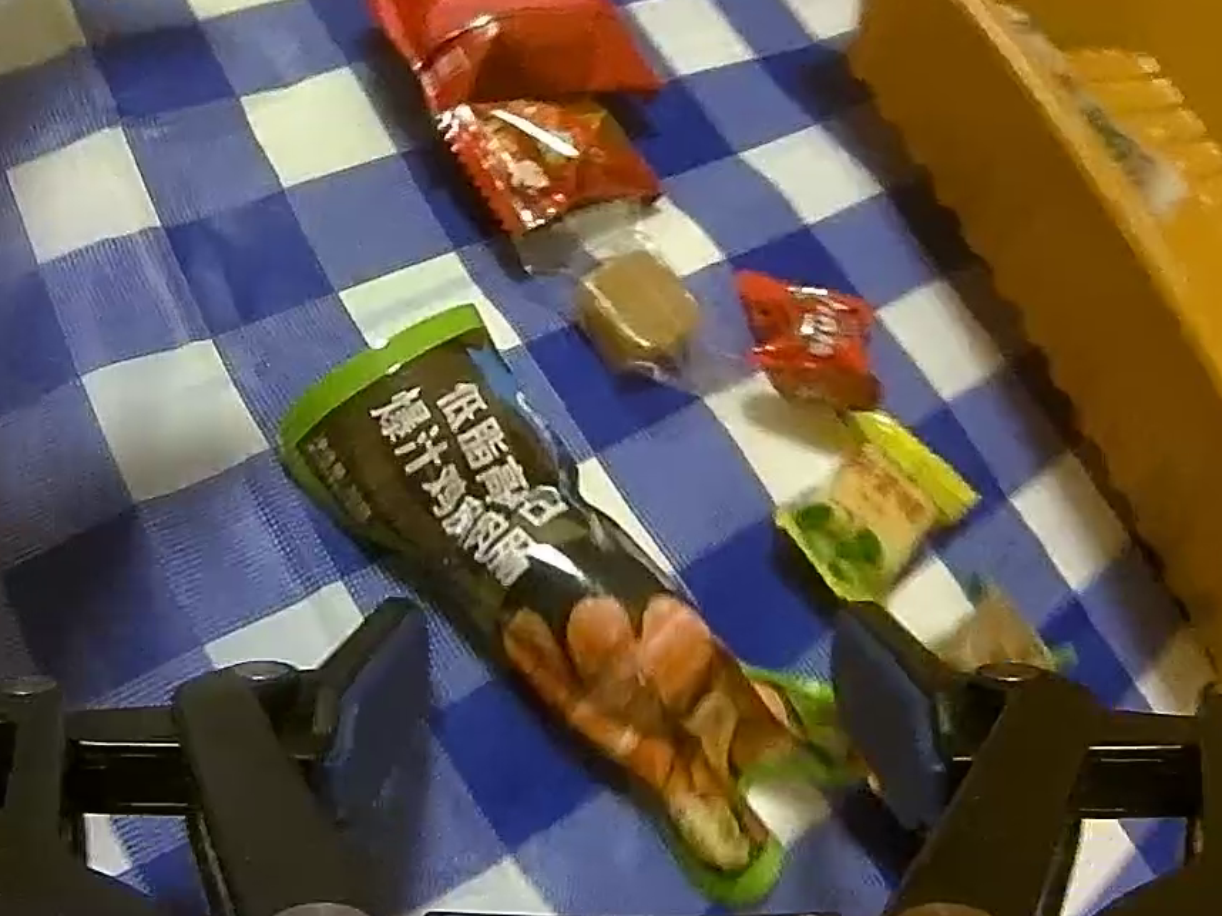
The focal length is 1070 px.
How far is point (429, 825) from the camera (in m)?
0.159
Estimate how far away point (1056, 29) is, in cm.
34.2
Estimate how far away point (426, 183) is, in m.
0.227
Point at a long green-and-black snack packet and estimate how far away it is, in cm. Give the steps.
Position in the image: (423, 446)
Opposite edges: (353, 359), (744, 782)
Span in the image = sqrt((744 - 353)^2 + (782 - 359)^2) = 576 px
Actual span: about 9.6 cm
Distance = focal length * actual span / span in the image = 1070 * 9.6 / 576 = 17.8 cm
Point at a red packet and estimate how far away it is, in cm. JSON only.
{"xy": [519, 22], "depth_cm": 22.4}
